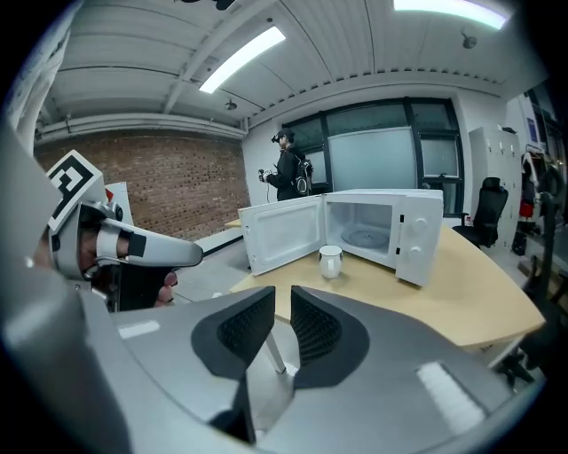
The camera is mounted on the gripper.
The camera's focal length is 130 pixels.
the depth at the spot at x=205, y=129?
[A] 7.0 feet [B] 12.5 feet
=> A
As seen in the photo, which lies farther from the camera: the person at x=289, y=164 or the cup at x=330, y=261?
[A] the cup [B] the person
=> B
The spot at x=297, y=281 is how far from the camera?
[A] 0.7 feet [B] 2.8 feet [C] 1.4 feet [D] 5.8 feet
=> C
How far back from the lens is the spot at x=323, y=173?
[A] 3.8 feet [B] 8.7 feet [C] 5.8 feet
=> B
